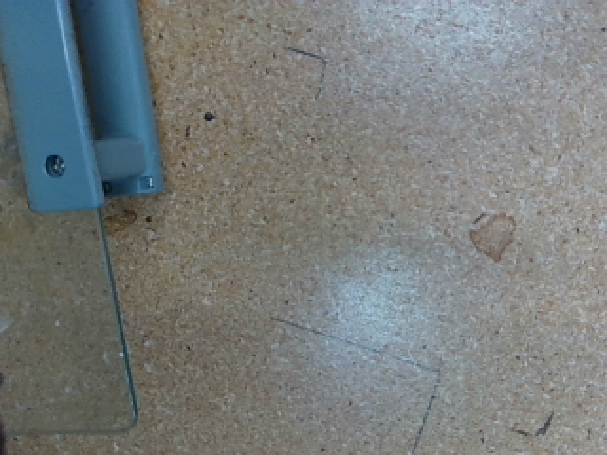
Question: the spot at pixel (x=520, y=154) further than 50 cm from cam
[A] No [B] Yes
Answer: [A]

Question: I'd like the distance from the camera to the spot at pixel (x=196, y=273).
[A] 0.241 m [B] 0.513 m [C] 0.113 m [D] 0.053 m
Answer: [A]

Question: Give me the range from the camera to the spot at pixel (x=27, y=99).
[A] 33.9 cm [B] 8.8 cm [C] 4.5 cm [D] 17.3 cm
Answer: [D]

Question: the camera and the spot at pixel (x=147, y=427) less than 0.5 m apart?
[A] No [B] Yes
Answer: [B]

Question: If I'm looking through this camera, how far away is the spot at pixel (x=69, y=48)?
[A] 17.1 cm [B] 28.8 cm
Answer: [A]

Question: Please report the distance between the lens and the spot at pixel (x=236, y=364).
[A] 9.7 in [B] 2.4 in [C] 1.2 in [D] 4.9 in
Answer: [A]

